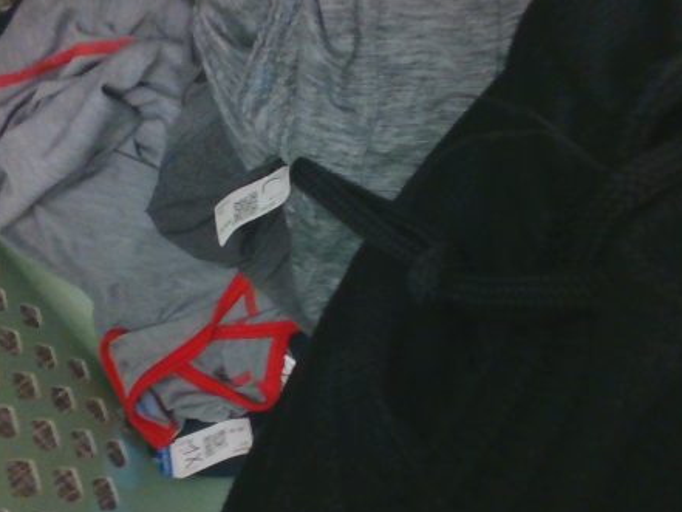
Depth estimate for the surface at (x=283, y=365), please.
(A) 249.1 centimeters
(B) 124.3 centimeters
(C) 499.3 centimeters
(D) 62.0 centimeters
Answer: (D)
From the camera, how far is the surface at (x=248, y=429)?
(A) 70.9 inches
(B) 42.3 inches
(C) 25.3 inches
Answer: (C)
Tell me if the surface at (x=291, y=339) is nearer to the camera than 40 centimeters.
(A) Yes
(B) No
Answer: (B)
